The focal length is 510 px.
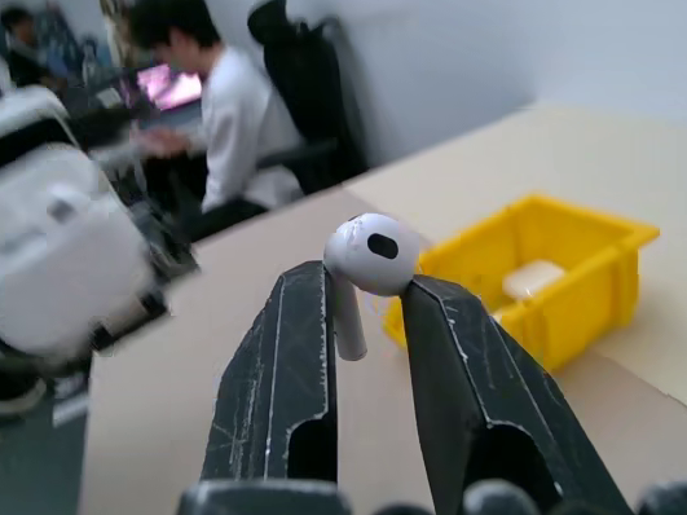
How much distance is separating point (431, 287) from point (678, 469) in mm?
280

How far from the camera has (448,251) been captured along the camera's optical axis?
0.413 metres

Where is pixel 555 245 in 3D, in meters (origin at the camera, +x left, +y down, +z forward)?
(-0.182, -0.011, 0.449)

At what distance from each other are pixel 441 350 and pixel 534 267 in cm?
40.0

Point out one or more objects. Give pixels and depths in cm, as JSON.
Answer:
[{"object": "seated person", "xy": [227, 124], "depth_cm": 128.3}, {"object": "single earbud", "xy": [369, 258], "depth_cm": 9.3}]

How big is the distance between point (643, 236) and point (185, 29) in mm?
1185

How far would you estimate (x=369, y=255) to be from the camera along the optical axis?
93 mm

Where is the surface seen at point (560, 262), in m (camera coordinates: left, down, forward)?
(-0.186, 0.004, 0.450)

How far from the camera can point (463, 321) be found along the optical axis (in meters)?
0.074

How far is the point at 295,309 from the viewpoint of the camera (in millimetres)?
74

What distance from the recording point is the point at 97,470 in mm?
397

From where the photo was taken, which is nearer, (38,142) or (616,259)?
(38,142)

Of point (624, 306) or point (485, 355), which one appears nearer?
point (485, 355)

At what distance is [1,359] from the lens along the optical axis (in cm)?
30.3

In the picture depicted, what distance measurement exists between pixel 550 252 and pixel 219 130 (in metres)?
1.023

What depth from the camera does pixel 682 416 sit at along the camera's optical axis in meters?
0.311

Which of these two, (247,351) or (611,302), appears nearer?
(247,351)

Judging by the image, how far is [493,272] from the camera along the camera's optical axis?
439 mm
